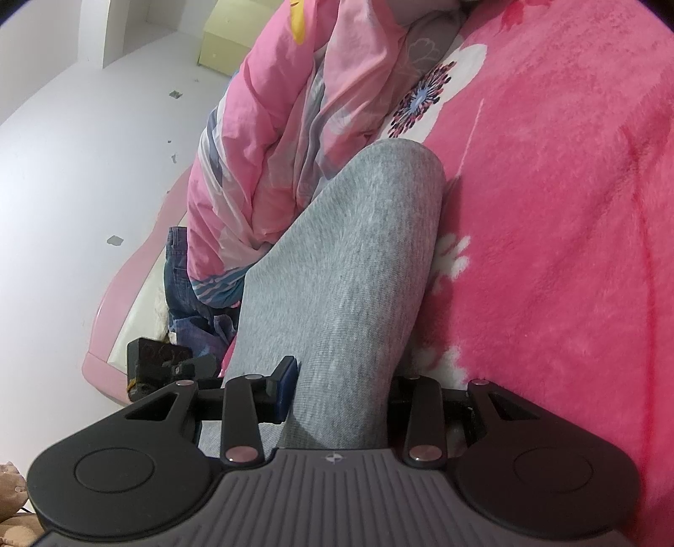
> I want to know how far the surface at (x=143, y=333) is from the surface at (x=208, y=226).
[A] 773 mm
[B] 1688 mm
A
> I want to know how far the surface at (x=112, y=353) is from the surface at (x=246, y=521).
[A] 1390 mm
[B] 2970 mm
A
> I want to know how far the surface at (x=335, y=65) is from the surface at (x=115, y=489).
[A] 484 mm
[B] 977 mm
A
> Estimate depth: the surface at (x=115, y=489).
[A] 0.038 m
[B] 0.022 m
A
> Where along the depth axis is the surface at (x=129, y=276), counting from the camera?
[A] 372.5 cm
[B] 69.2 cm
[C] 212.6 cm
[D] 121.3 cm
D
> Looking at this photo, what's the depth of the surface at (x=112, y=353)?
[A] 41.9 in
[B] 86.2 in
A
